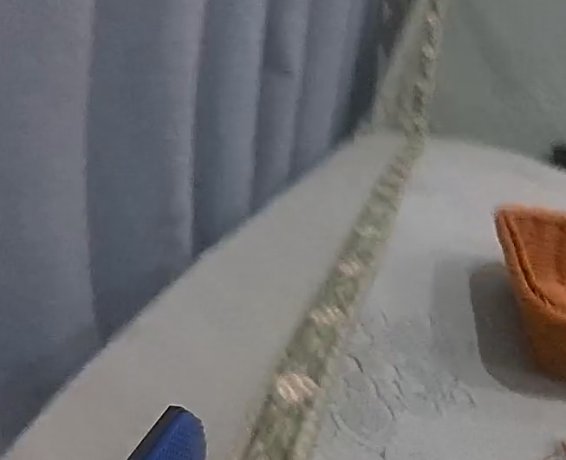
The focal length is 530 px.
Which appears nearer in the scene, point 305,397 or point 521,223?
point 305,397

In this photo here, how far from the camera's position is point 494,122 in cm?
113.4

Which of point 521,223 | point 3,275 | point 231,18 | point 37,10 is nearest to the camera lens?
point 37,10

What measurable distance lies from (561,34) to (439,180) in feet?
2.096

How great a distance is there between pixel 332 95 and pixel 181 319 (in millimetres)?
667

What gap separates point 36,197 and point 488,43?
1073 mm

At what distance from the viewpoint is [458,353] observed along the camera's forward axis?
330 millimetres

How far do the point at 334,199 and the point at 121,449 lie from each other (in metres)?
0.455

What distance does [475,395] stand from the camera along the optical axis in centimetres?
28.9

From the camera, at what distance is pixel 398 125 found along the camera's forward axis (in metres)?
1.196

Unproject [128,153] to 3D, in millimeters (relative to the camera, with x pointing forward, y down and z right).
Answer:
(483, -71, -147)

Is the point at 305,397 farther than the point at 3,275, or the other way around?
the point at 3,275

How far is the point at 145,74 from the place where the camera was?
18.52 inches

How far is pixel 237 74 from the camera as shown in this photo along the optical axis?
649mm

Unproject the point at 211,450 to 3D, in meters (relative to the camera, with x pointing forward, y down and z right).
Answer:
(0.254, 0.109, -0.041)

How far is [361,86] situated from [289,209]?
2.464 feet

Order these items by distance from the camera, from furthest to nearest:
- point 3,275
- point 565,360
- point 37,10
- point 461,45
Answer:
point 461,45 > point 3,275 > point 37,10 > point 565,360

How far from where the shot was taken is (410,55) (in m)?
1.184

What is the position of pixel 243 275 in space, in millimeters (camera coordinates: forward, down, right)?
(457, 39, -34)

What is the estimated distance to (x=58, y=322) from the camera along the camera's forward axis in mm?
429

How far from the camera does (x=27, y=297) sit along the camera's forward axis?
39.5 centimetres

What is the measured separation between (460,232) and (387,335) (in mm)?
238

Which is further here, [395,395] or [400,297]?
[400,297]
